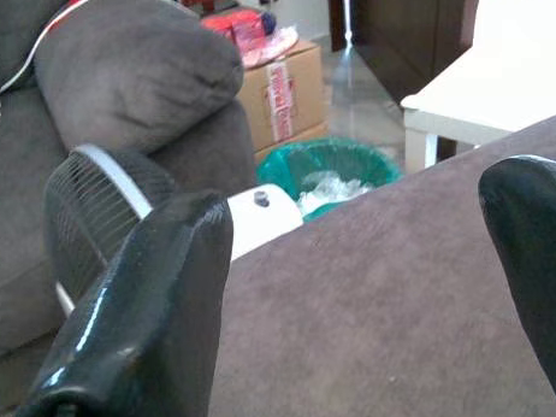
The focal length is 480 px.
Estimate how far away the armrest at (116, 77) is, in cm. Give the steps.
Actual size: about 24.8 cm
Endpoints: (54, 120), (198, 23)
Size in the image = sqrt((198 - 54)^2 + (120 - 23)^2) = 174 px
Distance from the camera = focal length * actual size / size in the image = 480 * 24.8 / 174 = 68.4 cm
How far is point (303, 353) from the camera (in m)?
0.256
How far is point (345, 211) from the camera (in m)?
0.343
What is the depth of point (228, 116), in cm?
69.9
